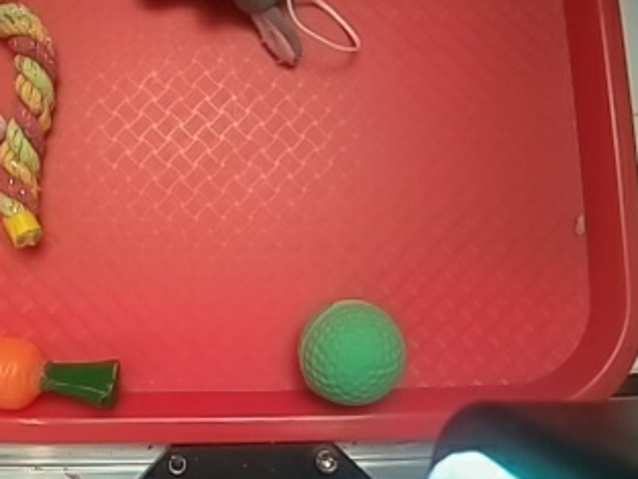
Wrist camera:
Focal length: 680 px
does the spot at (592,37) sit further than 20 cm away from the lens
Reply YES or NO. Answer: YES
Say the depth of the spot at (545,235). Reply in plain English. Answer: 32.2 cm, roughly.
depth of the spot at (235,192)
Reply in plain English. Answer: It's about 29.6 cm away.
What depth would a depth sensor at the camera report for the spot at (227,88)? Reply in plain English. Answer: About 29.9 cm.
depth of the spot at (286,5)
Reply in plain English. Answer: It's roughly 30.1 cm from the lens.
Say the depth of the spot at (176,270). Reply in plain English. Answer: It's about 28.8 cm away.
Distance of the spot at (475,62) from the lens? Reply in plain English. Answer: Around 32.3 cm.
